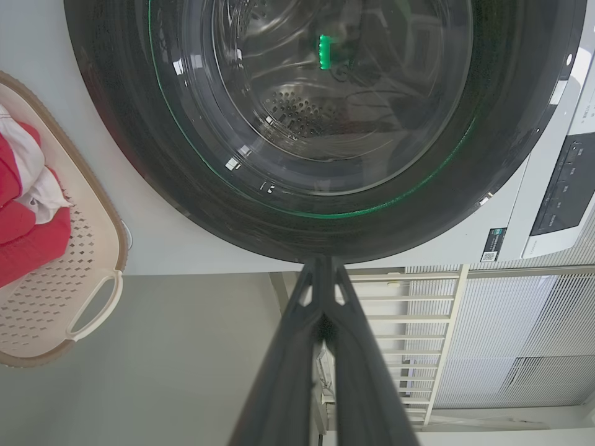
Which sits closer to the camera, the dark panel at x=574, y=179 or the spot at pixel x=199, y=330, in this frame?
The dark panel at x=574, y=179
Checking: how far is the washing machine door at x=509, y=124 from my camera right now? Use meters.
0.294 m
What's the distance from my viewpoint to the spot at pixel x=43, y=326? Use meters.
0.387 m
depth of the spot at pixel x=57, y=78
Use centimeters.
37.6 cm
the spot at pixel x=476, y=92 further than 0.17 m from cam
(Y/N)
Y
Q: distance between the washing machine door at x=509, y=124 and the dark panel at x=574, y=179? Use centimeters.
18.1 cm
